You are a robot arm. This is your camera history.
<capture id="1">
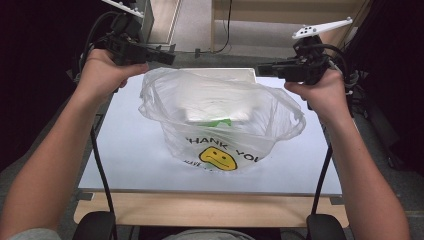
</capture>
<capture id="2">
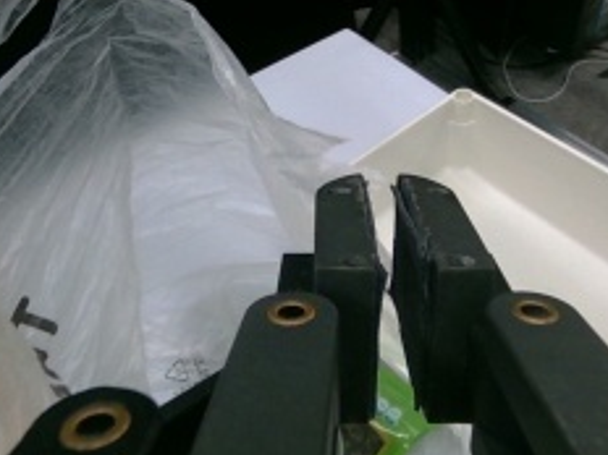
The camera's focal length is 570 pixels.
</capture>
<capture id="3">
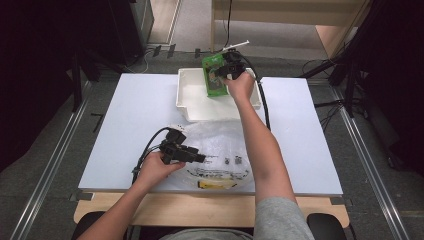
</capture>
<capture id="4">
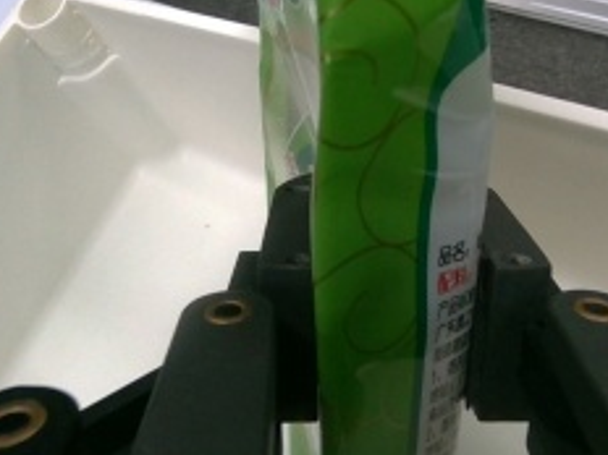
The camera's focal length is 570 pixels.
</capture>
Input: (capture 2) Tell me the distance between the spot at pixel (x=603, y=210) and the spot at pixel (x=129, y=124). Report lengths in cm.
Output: 35.3cm.
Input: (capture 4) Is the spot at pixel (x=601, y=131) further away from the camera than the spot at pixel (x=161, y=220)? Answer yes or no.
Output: No.
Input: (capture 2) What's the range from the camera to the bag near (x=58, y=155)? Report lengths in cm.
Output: 31.5cm.
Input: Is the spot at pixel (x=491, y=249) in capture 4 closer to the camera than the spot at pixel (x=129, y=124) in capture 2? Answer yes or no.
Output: Yes.
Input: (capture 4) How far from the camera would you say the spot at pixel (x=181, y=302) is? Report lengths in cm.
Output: 22.0cm.
